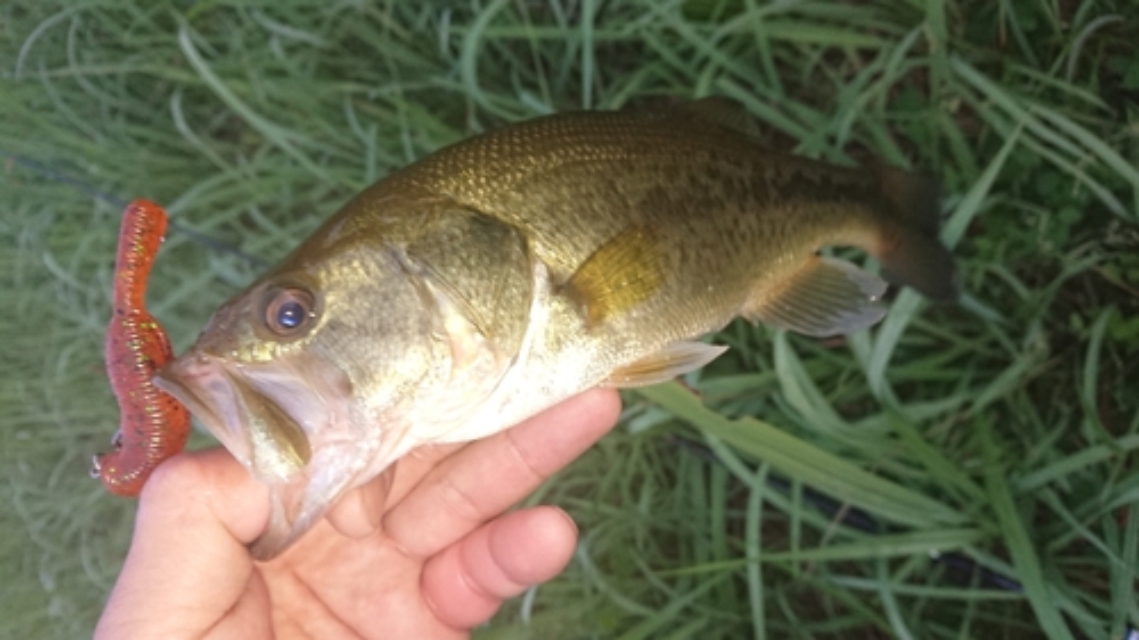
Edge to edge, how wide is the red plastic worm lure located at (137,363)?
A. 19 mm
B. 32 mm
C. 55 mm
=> A. 19 mm
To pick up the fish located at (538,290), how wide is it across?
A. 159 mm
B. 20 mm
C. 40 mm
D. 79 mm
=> D. 79 mm
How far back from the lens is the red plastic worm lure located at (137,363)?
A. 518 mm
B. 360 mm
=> B. 360 mm
